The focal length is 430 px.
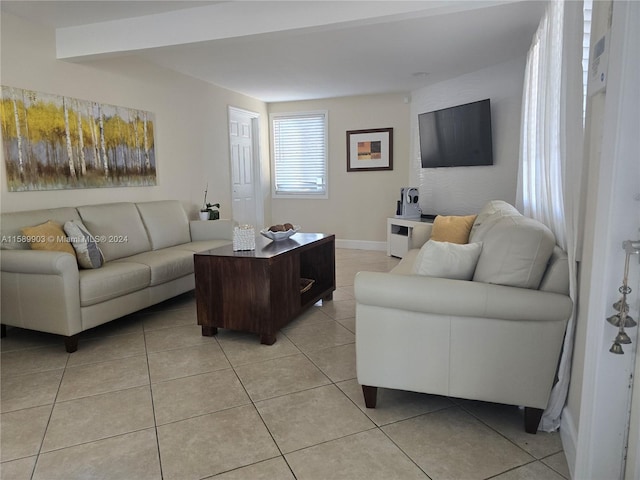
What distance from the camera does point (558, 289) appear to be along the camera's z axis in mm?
1803

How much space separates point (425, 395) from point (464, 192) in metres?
3.51

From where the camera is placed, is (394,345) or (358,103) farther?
(358,103)

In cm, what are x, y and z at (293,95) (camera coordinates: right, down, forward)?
(-39, -211, 625)

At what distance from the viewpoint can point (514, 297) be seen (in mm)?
1757

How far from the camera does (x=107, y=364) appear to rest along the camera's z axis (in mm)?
2652

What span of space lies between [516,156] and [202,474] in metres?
4.22

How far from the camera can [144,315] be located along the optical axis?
11.8 ft

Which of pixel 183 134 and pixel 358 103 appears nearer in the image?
pixel 183 134

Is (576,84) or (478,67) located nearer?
(576,84)

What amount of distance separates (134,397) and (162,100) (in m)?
3.44

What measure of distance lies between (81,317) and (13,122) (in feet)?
5.27

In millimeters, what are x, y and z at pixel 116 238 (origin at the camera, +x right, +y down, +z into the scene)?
(-1739, -13, 3664)

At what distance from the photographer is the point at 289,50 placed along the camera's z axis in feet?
13.3

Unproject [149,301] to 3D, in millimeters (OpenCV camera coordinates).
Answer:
(-1338, 482, 3363)

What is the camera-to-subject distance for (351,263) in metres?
5.55

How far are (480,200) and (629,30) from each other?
155 inches

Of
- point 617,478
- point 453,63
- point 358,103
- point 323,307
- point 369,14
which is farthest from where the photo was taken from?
point 358,103

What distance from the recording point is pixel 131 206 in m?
4.04

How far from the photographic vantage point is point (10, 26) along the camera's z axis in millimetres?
3150

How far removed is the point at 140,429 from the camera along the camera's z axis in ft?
6.39

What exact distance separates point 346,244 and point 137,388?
15.5ft

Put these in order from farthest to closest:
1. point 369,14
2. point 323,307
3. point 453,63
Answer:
point 453,63 → point 323,307 → point 369,14
